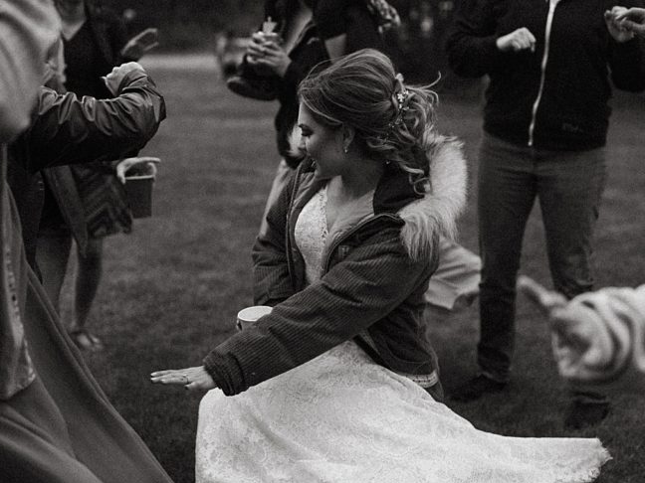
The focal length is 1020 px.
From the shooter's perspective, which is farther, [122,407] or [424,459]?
[122,407]

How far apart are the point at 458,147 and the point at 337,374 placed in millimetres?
842

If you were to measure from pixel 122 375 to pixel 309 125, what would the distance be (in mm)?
2299

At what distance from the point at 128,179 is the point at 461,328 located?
7.07 ft

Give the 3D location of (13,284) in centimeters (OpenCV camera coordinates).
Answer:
(-64, 9, 210)

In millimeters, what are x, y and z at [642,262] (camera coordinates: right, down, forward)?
(2248, 150, 7109)

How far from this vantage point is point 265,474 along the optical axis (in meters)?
3.20

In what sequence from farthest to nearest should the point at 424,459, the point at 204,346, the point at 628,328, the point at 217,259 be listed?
the point at 217,259 > the point at 204,346 > the point at 424,459 > the point at 628,328

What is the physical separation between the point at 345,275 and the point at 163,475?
83 cm

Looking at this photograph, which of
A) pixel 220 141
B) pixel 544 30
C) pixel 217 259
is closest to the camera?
pixel 544 30

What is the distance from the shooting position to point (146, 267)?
23.2 feet

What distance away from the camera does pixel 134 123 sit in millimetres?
2527

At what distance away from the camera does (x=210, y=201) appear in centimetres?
924

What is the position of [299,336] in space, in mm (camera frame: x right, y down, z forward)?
(-70, 285, 3046)

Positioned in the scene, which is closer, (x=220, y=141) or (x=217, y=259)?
(x=217, y=259)

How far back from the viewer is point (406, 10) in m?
18.3

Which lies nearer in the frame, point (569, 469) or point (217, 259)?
point (569, 469)

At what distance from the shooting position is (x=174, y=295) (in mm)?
6407

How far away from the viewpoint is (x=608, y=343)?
1597 millimetres

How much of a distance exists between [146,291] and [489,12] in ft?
9.61

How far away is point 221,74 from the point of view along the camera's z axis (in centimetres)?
2300

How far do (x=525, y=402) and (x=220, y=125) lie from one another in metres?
10.7

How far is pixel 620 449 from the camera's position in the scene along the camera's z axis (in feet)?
13.9
